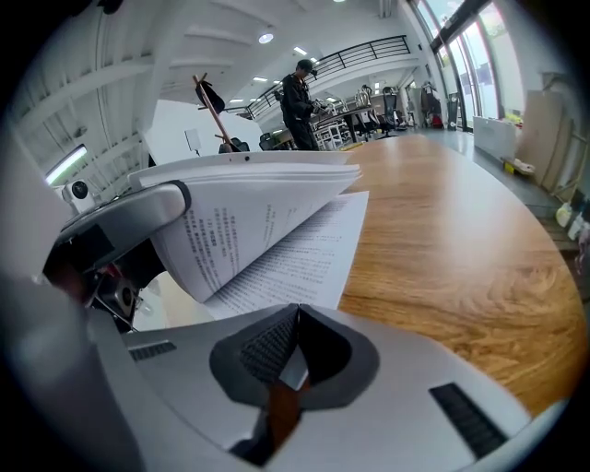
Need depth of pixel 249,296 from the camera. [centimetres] 14.5
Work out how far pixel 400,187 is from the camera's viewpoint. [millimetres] 193
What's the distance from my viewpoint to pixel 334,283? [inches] 4.7
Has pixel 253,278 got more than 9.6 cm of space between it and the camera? yep
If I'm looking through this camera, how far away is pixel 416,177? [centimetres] 19.7
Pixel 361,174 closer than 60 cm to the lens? yep
